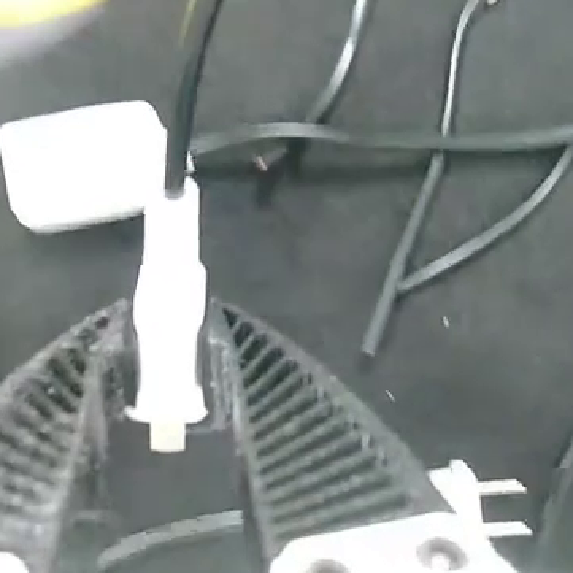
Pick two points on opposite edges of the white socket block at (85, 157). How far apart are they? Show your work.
True size ≈ 3.6 cm
Endpoints: (77, 109), (97, 223)
Size in the image = √((97 - 77)² + (223 - 109)²) = 116 px
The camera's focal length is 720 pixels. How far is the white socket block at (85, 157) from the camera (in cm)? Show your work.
Distance from the camera = focal length × true size / size in the image = 720 × 3.6 / 116 = 22.3 cm
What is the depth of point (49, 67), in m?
0.247
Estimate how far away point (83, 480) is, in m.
0.093
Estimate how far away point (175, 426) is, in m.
0.126
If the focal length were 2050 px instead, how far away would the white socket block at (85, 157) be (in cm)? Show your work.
Distance from the camera = focal length × true size / size in the image = 2050 × 3.6 / 116 = 63.6 cm
